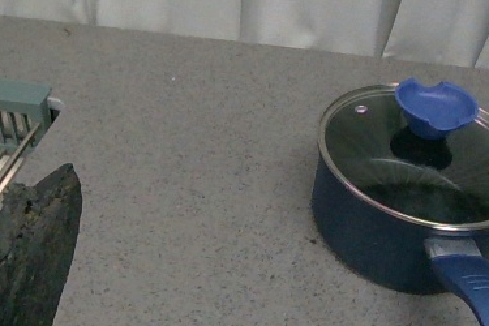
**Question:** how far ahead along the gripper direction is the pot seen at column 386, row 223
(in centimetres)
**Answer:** 18.9 cm

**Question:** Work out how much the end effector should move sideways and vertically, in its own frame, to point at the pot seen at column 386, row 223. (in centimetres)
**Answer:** right 8.8 cm; down 19.7 cm

